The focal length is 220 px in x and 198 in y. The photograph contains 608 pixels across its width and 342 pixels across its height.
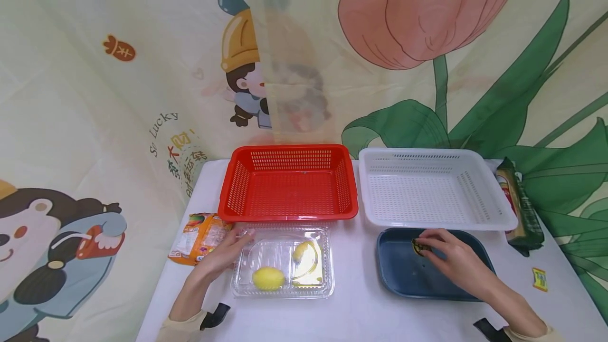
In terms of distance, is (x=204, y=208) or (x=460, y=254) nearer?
(x=460, y=254)

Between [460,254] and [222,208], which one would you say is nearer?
[460,254]

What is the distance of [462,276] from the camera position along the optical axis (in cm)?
38.7

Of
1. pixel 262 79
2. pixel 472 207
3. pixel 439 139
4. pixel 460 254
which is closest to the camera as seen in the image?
pixel 460 254

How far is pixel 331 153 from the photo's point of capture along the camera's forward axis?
70.3cm

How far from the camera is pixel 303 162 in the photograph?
2.413 ft

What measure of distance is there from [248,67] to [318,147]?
0.994 feet

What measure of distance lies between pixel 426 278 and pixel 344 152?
1.332ft

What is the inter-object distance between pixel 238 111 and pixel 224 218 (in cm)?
32.1

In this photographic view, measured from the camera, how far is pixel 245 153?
0.68 meters

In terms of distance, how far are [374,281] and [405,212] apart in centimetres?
23.0

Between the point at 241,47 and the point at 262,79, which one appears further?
the point at 262,79

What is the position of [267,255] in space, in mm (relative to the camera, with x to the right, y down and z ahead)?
(-99, 243, 582)

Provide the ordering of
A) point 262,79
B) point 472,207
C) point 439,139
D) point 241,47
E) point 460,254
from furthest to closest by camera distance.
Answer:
point 439,139 > point 472,207 > point 262,79 > point 241,47 > point 460,254

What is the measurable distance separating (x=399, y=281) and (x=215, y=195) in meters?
0.56

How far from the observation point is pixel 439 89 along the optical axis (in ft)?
1.74

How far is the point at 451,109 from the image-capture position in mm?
589

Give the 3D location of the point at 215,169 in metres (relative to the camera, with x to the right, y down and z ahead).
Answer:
(-0.306, -0.009, 0.765)

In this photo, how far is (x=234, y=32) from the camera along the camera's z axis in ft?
1.50

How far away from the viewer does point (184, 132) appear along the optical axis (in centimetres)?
74.7

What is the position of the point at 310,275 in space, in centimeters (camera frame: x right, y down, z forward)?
(1.3, 26.8, 52.0)

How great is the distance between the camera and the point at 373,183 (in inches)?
27.83

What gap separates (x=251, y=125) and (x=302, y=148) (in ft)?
0.56
